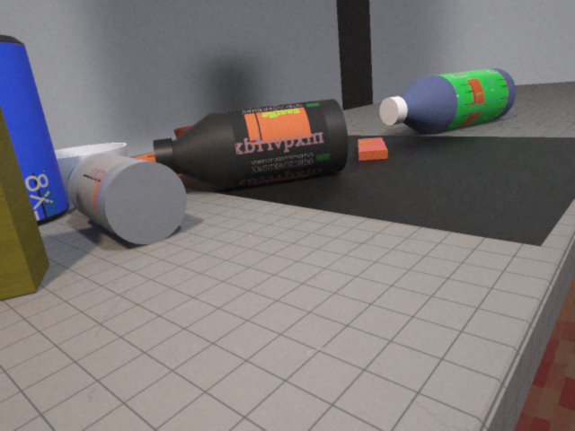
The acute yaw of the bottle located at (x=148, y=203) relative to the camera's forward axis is 39 deg.
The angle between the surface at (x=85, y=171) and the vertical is 47 deg.
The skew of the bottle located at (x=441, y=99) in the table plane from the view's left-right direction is 30 deg.
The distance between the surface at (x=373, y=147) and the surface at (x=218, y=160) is 16 cm.
